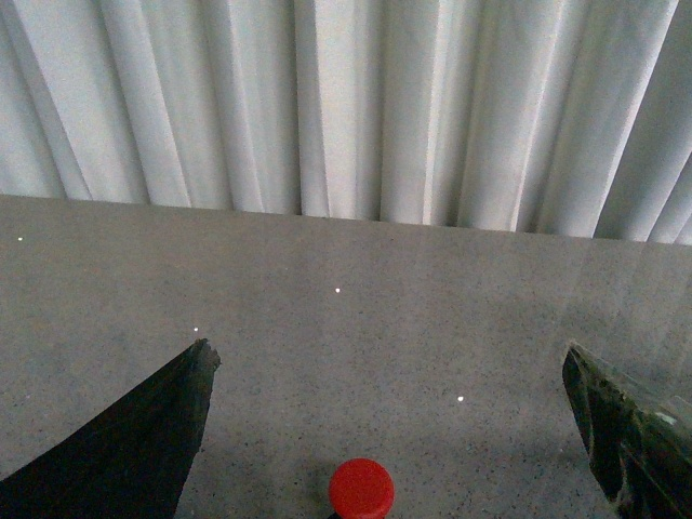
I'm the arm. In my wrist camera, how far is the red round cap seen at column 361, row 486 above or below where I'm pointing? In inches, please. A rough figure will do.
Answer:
6 inches down.
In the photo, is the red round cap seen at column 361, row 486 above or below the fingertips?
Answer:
Below.
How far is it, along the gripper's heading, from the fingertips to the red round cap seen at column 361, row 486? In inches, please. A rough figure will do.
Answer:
3 inches.
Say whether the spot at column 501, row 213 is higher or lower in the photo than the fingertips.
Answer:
Higher.
